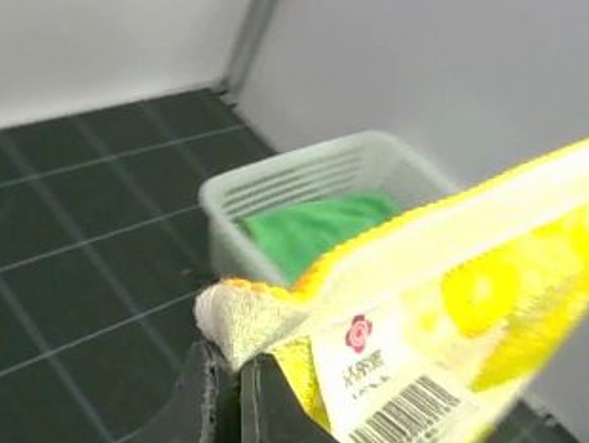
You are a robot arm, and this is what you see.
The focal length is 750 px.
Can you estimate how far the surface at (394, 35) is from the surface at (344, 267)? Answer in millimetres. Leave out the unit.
841

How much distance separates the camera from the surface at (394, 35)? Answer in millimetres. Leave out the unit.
960

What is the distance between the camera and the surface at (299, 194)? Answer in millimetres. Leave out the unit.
906

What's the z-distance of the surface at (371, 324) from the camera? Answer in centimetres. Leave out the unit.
17.2

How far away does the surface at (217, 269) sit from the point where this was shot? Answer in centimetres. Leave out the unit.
80.4

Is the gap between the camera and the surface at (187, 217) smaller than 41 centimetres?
no

